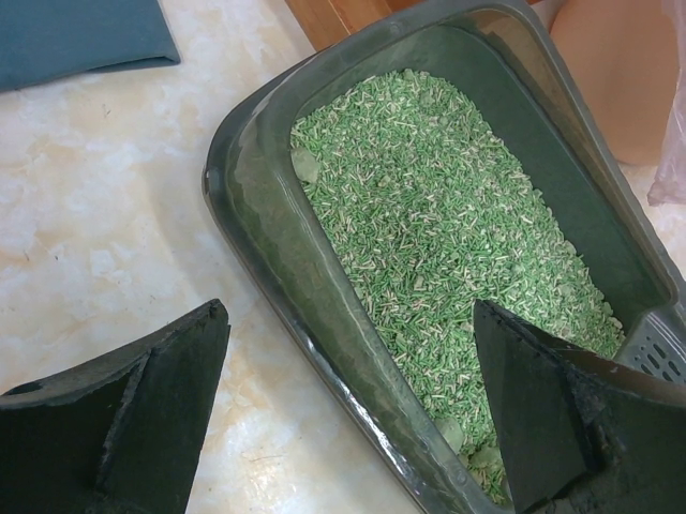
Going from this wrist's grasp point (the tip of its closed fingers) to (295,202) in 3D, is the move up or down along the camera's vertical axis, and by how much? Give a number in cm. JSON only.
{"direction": "up", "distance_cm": 4.5}

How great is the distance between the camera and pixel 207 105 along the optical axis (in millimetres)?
303

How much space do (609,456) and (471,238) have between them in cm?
24.3

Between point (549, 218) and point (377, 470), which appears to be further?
point (549, 218)

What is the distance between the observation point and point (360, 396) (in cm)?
22.7

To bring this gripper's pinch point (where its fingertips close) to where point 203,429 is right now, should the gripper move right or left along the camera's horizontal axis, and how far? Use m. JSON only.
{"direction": "left", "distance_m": 0.044}

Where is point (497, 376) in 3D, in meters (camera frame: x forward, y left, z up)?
(0.123, -0.044, -0.035)

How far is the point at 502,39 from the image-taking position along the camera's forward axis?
292 mm

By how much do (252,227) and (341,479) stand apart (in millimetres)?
184

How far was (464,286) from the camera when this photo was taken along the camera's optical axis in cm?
29.7

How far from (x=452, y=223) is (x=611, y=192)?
12.0 centimetres

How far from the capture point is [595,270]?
354 mm

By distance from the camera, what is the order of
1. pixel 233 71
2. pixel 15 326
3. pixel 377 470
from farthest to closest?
pixel 233 71 > pixel 377 470 > pixel 15 326

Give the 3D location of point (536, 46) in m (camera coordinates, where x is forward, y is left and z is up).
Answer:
(0.275, -0.125, 0.140)

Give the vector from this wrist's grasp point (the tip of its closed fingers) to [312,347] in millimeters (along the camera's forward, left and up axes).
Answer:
(81, 21, -30)

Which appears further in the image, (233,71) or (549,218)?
(549,218)

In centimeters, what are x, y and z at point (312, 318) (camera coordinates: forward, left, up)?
(22.7, 1.9, -3.3)

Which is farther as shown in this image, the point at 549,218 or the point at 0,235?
the point at 549,218

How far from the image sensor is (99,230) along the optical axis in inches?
10.42

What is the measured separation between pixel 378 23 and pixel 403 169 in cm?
12.1

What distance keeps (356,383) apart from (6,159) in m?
0.252

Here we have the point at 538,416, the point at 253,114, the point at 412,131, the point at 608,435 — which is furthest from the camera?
the point at 412,131

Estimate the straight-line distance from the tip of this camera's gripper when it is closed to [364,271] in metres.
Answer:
0.156

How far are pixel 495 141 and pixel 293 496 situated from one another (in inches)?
12.37

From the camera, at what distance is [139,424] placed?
88 millimetres

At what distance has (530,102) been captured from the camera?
0.317 meters

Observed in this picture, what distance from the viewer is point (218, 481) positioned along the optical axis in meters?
0.260
